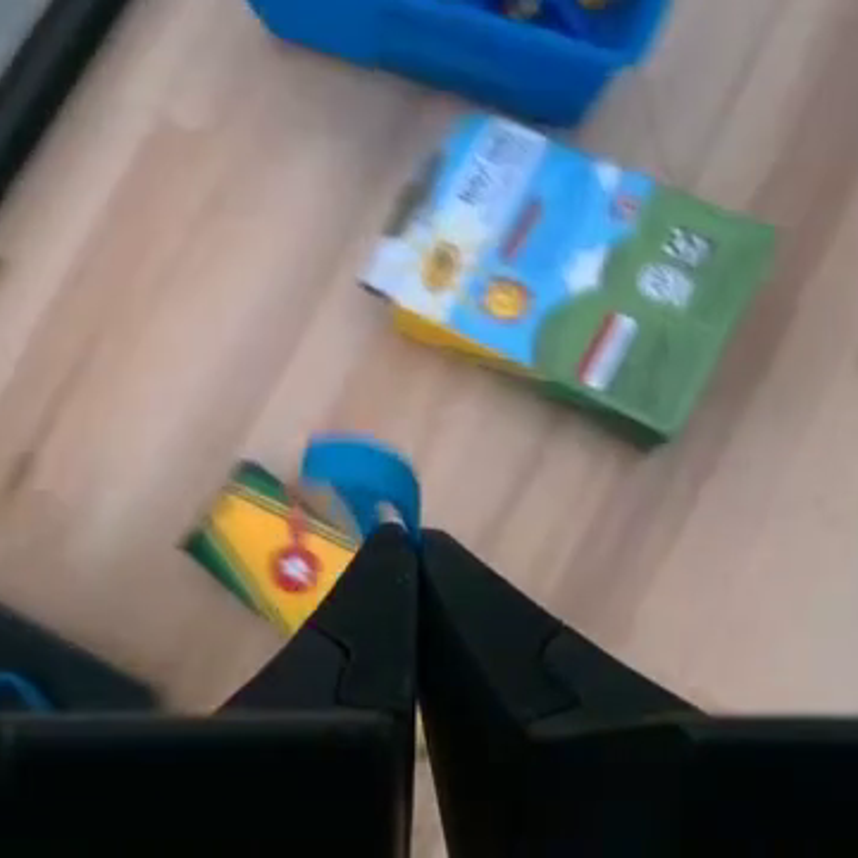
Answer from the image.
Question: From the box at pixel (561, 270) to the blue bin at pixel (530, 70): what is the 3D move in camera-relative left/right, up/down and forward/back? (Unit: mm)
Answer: 9 millimeters left / 63 millimeters up / 3 millimeters forward.

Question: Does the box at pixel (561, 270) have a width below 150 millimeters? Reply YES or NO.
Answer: YES.

